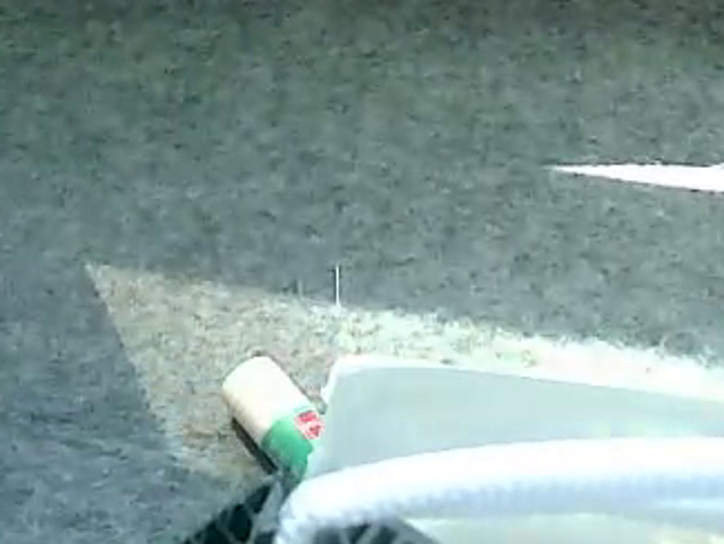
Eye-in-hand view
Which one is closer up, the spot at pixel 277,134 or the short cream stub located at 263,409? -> short cream stub located at 263,409
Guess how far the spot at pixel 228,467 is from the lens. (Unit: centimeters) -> 29.5
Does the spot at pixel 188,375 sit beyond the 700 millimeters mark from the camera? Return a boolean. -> False
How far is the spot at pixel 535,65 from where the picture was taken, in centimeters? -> 38.9
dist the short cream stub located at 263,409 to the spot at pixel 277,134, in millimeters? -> 115
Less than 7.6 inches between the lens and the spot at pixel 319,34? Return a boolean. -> False
